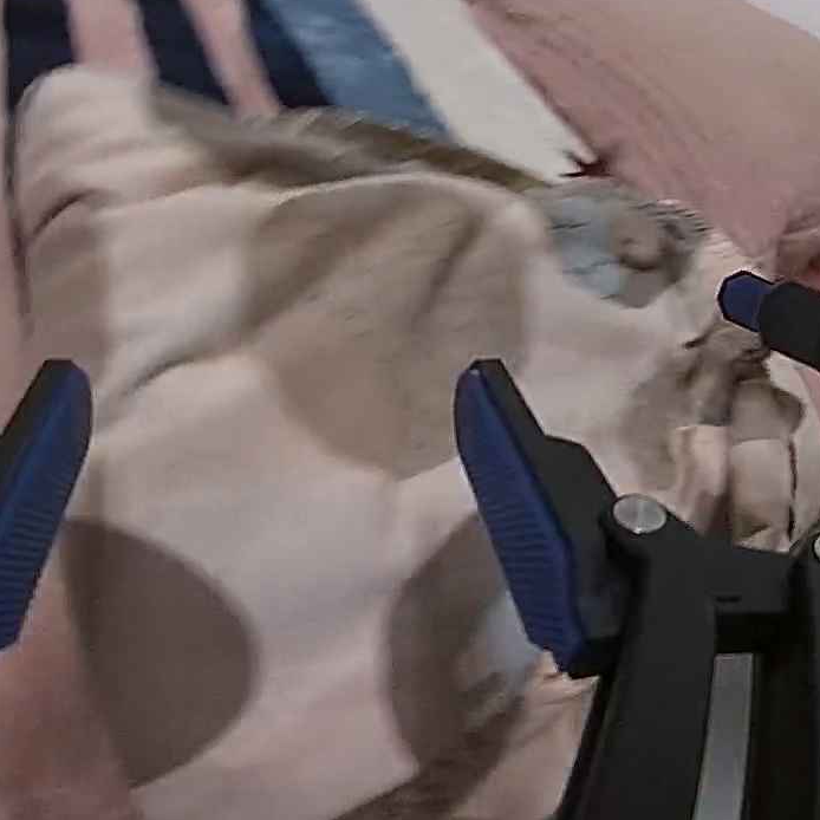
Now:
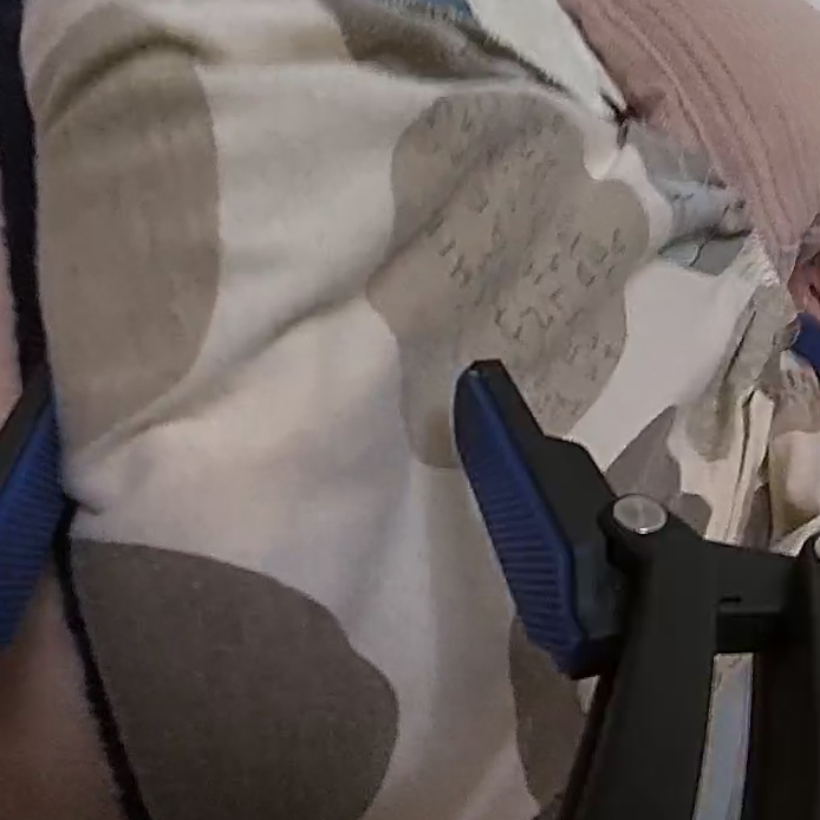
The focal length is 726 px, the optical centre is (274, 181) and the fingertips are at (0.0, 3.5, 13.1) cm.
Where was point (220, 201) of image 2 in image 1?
[108, 301]
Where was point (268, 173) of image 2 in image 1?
[147, 276]
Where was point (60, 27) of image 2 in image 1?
[26, 191]
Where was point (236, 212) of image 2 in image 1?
[122, 305]
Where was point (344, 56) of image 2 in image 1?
[218, 181]
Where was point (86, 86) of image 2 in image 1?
[41, 230]
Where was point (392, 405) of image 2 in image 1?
[299, 434]
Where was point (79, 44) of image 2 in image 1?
[37, 202]
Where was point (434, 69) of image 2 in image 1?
[303, 177]
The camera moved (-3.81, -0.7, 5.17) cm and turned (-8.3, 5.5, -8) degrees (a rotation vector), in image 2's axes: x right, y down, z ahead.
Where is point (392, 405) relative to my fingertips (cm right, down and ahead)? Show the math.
Same point in image 1: (299, 434)
Lens distortion: small
Corrected for the turn = (299, 434) rotated by (8.3, -5.5, 8) degrees = (203, 318)
Parallax in x = 203 - 392 = -189 px
Pixels from centre = 203 - 274 = -71 px
Depth = (focal length * move right - pixels from centre * move ahead) / parallax = (726 * (-3.81) - (-71) * 5.17) / (-189) = (-2766.06 - (-367.07)) / (-189) = -2398.99 / (-189) = 12.7 cm
Right of the camera ~ 2.2 cm
Down from the camera ~ 4.1 cm
From the fingertips = (right, down, depth) - fingertips = (2.2, 4.1, 12.7) - (0.0, 3.5, 13.1) = (2.2, 0.6, -0.4) cm
Between the fingers? maybe
